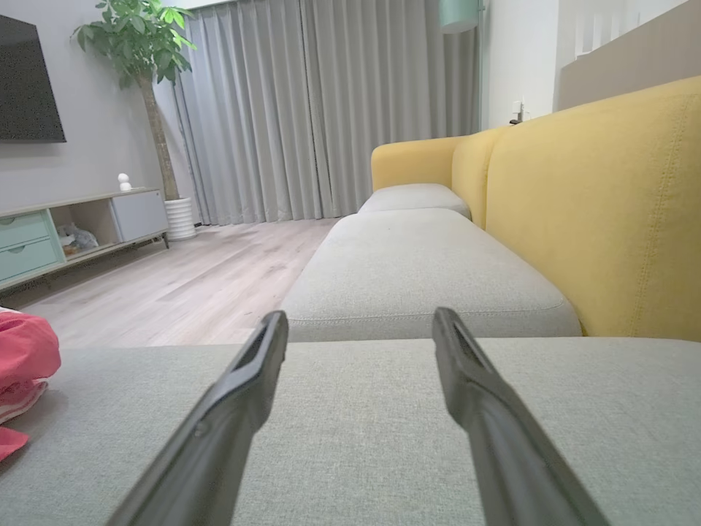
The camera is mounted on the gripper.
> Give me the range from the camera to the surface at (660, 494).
20.8 centimeters.
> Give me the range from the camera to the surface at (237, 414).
7.3 centimeters.
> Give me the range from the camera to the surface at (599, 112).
67.8 centimeters.
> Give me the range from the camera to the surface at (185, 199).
327.4 centimeters.
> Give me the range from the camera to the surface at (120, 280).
219.6 centimeters.
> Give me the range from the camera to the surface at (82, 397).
37.3 centimeters.
